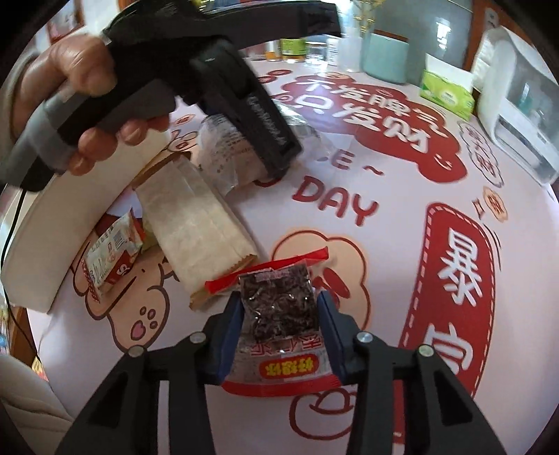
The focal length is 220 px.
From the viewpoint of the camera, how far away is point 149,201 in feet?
0.470

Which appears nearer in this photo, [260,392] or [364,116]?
[260,392]

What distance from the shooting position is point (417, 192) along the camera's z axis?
0.173 m

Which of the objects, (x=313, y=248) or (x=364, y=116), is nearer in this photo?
(x=313, y=248)

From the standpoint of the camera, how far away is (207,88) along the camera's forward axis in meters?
0.078

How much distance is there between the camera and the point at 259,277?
11.8 centimetres

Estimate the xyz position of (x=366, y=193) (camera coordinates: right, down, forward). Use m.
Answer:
(0.075, -0.041, 0.174)

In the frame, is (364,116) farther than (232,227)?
Yes

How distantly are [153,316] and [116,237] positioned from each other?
0.251 ft

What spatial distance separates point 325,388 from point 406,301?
7.8 centimetres

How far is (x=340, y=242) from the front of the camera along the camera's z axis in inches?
5.96

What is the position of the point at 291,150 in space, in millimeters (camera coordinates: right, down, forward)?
(6, -55, 121)

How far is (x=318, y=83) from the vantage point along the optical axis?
32.7cm

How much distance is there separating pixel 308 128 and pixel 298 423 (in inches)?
8.73

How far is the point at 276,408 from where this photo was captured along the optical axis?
9.8cm

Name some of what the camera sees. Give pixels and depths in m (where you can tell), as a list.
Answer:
- green tissue box [447,91]
- white appliance [516,104]
- clear packet [223,157]
- white tray [70,217]
- brown paper bag [196,224]: 0.138 m

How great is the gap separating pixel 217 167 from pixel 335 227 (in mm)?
107

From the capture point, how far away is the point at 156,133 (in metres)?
0.207
